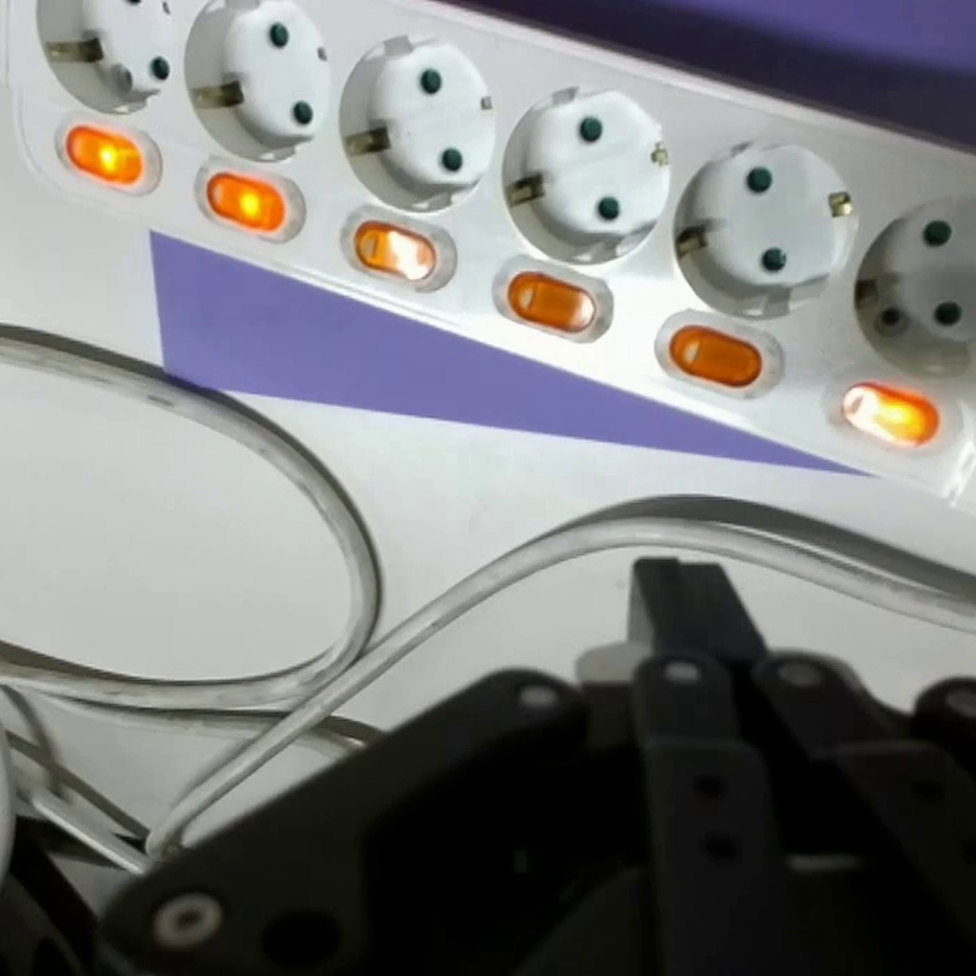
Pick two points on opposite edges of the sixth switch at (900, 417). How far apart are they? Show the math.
Actual size: about 2.3 cm
Edge pixels: (843, 399), (938, 430)
Size in the image = sqrt((938 - 843)^2 + (430 - 399)^2) = 100 px
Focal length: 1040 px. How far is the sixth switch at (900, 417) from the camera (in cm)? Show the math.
Distance = focal length * actual size / size in the image = 1040 * 2.3 / 100 = 23.9 cm
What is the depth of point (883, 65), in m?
0.246
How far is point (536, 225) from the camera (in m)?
0.255
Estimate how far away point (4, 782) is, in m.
0.412
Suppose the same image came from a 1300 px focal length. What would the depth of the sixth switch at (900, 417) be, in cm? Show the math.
Distance = focal length * actual size / size in the image = 1300 * 2.3 / 100 = 29.9 cm
